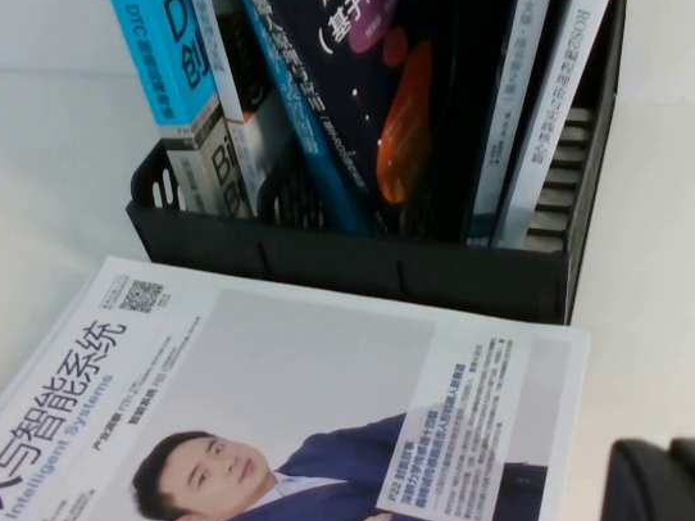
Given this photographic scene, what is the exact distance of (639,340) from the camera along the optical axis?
17.06 inches

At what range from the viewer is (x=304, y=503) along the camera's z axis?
1.130 ft

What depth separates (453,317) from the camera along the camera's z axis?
40.5 cm

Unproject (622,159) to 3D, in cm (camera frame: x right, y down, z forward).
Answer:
(19.4, -7.1, 54.8)

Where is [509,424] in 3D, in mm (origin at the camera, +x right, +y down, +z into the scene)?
(75, 76, 356)

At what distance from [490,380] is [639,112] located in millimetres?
306

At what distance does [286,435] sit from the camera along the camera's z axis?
372mm

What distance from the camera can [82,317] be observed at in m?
0.454

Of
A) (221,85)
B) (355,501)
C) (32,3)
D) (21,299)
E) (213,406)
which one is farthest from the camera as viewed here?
(32,3)

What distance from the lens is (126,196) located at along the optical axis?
0.593 metres

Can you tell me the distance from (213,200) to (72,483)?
177 millimetres

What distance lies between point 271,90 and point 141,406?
0.199 metres

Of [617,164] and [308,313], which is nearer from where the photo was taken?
[308,313]

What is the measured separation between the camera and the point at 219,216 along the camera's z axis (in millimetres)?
427

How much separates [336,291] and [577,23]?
18.8 cm

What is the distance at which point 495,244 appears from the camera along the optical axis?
0.433 metres

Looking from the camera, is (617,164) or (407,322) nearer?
(407,322)

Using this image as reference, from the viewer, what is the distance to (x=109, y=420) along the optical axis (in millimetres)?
397

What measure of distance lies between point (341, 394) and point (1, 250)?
313mm

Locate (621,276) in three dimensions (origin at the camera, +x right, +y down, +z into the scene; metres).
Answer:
(0.166, 0.010, 0.470)

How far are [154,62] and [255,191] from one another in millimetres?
115

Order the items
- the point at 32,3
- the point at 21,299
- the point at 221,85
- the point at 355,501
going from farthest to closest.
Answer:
1. the point at 32,3
2. the point at 21,299
3. the point at 221,85
4. the point at 355,501

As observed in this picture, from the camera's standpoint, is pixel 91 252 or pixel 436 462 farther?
pixel 91 252
